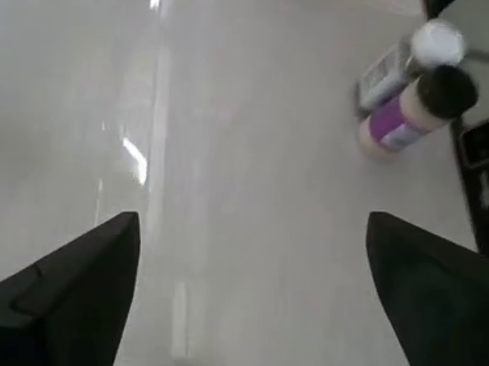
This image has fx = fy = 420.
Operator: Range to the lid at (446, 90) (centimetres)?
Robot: 34.8 cm
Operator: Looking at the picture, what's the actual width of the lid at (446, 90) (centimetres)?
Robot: 4.5 cm
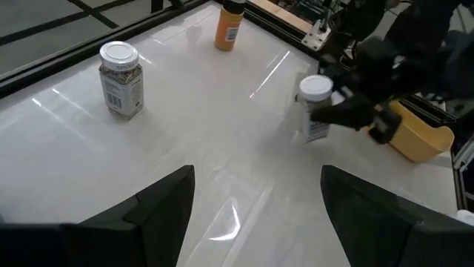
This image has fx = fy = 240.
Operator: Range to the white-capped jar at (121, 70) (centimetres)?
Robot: 30.1 cm
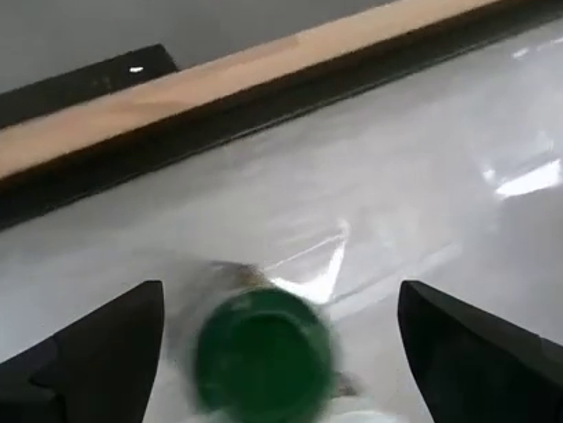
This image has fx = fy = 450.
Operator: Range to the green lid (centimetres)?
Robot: 12.4 cm
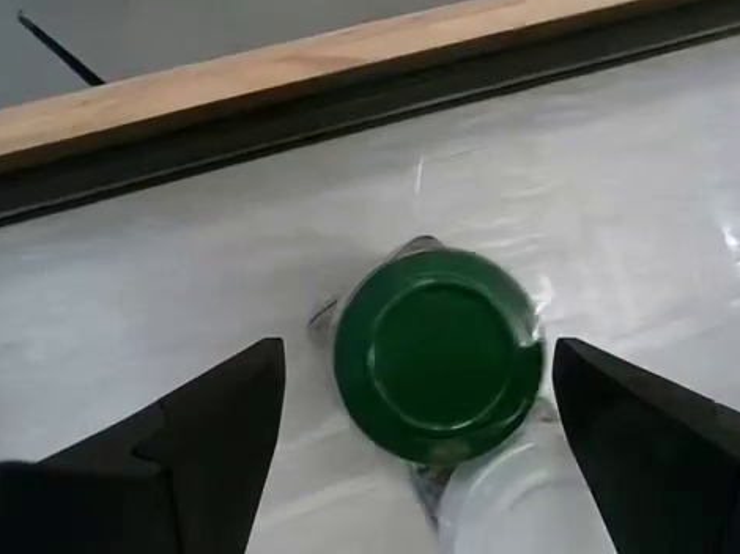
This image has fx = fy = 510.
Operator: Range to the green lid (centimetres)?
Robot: 10.2 cm
